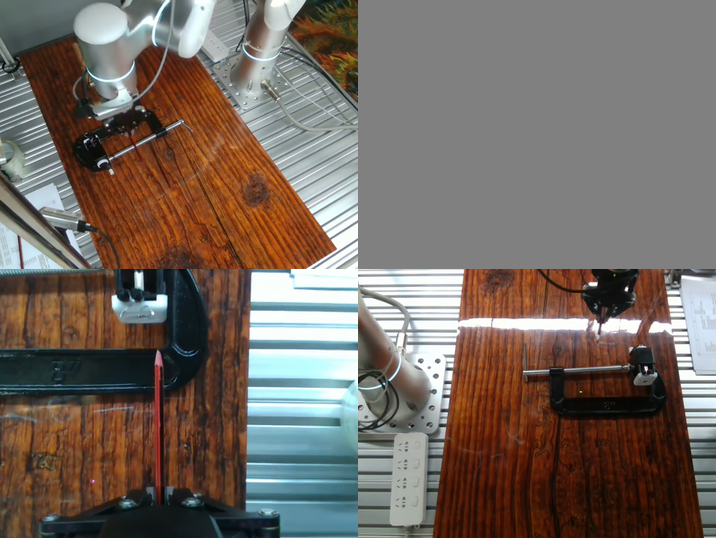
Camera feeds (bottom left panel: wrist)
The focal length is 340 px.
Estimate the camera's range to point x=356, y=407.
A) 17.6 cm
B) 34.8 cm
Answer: B) 34.8 cm
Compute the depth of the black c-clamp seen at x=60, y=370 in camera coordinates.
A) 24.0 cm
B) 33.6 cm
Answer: B) 33.6 cm
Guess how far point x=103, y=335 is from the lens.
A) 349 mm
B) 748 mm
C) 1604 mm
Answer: A) 349 mm
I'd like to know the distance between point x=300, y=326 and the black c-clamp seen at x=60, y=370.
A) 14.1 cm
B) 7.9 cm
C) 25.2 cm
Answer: C) 25.2 cm
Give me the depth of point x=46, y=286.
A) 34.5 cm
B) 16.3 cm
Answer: A) 34.5 cm
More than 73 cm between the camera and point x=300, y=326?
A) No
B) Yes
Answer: A) No
